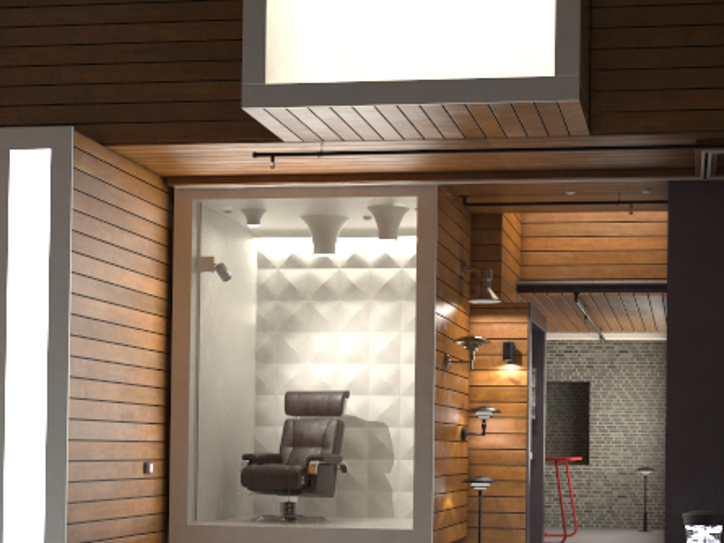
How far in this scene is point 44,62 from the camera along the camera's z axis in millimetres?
10099

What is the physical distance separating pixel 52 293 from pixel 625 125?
3786 mm

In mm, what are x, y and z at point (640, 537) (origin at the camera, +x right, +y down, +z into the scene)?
(3417, 3258, 17338)

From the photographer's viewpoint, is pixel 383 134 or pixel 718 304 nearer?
pixel 383 134

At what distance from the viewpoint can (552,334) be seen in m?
18.2

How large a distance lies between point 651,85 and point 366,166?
2223 mm

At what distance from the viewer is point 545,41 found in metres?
10.2

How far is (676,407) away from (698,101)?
236 cm

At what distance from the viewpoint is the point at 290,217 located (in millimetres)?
11814

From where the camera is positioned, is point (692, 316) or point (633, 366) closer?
point (692, 316)

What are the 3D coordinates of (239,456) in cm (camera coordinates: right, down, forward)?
(-102, 155, 1209)

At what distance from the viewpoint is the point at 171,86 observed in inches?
389

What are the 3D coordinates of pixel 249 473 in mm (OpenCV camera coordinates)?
(-891, 1606, 11423)

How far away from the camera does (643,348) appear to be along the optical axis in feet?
64.3

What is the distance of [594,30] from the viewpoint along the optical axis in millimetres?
9290

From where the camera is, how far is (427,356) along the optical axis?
10.6m

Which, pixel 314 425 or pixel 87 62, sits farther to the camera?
pixel 314 425

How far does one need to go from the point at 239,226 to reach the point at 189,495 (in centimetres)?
248

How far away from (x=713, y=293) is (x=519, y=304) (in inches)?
88.4

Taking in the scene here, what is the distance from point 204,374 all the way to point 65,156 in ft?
8.03

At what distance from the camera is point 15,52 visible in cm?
1016

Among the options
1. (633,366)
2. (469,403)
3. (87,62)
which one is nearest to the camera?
(87,62)

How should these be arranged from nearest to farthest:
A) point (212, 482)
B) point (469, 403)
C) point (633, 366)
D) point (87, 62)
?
point (87, 62) → point (212, 482) → point (469, 403) → point (633, 366)
